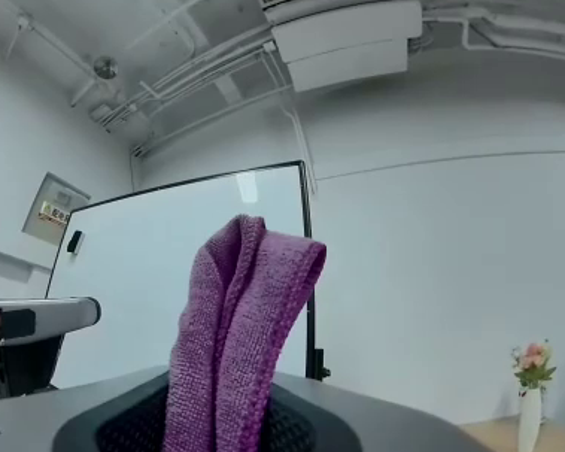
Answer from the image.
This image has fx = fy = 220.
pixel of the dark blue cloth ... no dark blue cloth visible
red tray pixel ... not in view
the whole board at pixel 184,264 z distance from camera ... 686 mm
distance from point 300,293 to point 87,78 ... 2631 mm
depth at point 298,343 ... 531 mm
